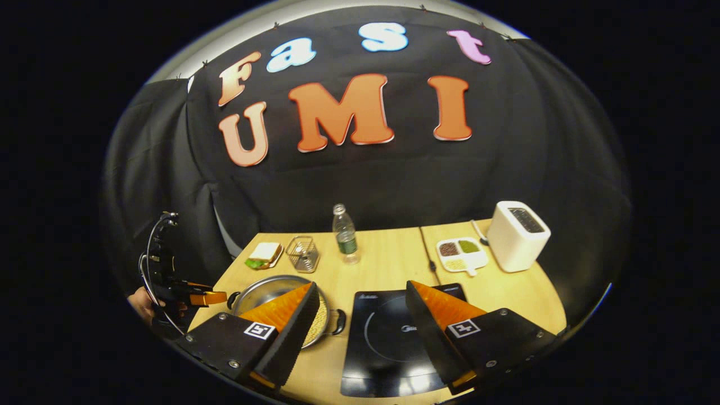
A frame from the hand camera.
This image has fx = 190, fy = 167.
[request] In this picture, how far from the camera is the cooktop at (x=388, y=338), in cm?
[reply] 25.3
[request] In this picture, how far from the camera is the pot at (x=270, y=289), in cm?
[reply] 38.2
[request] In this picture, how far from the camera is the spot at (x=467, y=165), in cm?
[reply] 57.8
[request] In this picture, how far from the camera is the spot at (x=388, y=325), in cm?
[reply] 28.6
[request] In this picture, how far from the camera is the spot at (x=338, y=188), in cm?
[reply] 67.9
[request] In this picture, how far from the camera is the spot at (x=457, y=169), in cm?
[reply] 59.1
